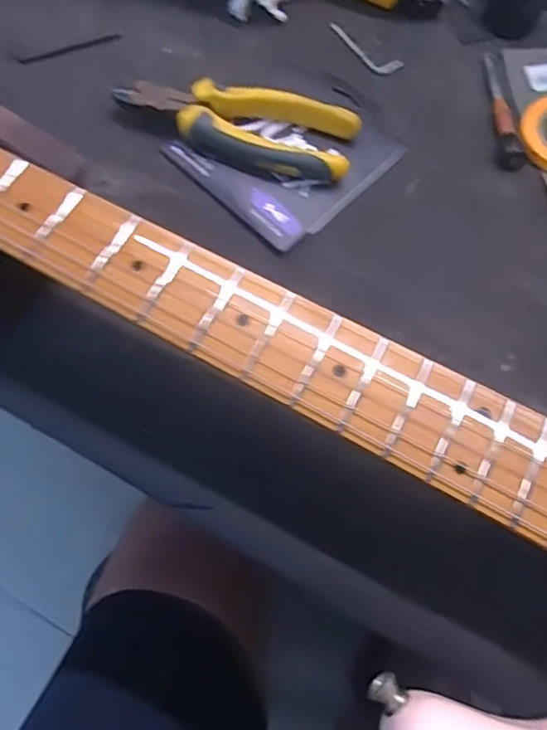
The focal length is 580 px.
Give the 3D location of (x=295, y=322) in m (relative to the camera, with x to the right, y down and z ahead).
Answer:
(0.010, -0.019, 0.258)

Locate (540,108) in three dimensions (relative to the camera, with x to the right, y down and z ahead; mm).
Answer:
(179, -172, 389)

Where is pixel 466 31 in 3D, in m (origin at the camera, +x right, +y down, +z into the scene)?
(0.139, -0.240, 0.418)

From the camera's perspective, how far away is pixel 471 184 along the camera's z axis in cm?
37.0

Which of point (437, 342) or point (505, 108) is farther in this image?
point (505, 108)

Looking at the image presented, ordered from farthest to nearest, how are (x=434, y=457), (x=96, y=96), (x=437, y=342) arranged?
(x=96, y=96) > (x=437, y=342) > (x=434, y=457)

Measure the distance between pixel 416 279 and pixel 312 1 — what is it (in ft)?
0.754

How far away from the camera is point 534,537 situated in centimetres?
23.6

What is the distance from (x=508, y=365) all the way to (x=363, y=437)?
0.435ft

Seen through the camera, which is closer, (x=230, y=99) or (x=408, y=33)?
(x=230, y=99)

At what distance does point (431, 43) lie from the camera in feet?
1.353

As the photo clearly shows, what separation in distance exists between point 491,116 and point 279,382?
0.261 m

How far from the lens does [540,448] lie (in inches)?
9.70

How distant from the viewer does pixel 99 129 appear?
37.2cm

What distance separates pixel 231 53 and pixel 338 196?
13.9 centimetres

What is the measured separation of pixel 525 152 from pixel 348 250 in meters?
0.136

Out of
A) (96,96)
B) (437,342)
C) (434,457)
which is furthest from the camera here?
(96,96)

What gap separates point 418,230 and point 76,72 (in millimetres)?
250

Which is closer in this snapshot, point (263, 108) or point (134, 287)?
point (134, 287)

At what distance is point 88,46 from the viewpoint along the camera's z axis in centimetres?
39.8

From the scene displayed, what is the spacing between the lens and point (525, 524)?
23.6 cm

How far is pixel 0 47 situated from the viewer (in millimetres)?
387

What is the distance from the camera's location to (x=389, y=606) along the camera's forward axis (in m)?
0.300
